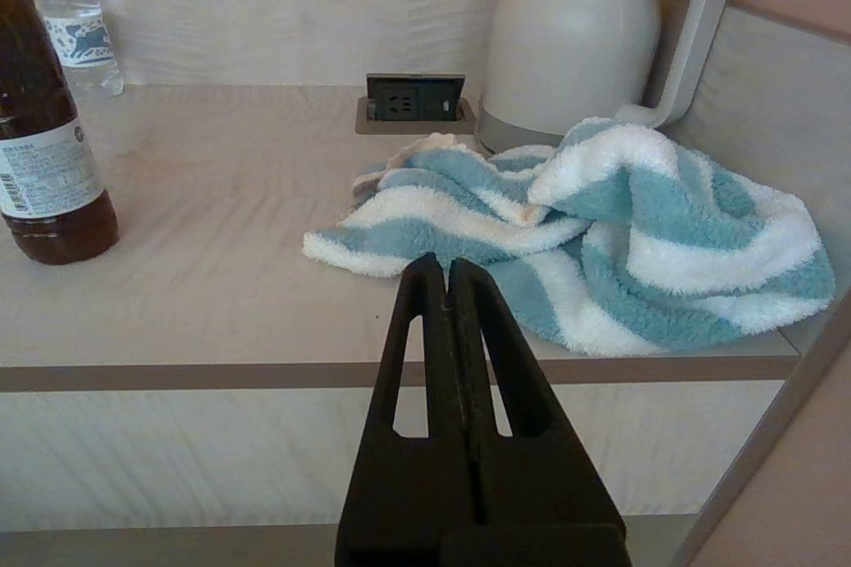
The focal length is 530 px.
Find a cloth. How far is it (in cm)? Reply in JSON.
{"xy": [652, 257], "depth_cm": 22.5}
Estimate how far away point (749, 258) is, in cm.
24.4
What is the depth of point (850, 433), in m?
0.302
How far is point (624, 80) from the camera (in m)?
0.408
